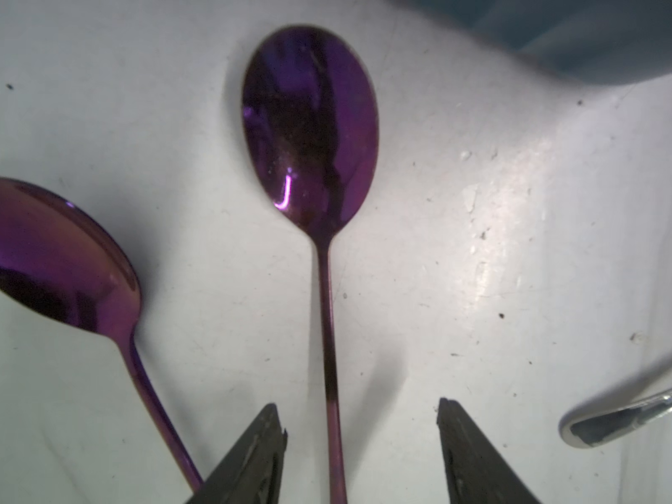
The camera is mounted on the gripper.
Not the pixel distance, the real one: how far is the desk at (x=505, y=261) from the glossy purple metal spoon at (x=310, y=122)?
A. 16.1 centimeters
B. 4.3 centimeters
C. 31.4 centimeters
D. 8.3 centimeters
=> D
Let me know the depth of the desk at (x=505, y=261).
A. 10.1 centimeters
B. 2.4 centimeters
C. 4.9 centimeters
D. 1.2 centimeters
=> A
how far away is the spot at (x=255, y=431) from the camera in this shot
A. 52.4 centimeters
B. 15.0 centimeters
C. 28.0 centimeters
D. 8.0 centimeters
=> D
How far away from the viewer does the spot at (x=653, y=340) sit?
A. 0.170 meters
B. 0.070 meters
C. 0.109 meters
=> C
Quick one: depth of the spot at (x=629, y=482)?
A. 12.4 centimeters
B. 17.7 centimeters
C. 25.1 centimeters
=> A
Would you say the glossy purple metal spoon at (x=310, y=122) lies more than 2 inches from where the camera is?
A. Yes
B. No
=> A
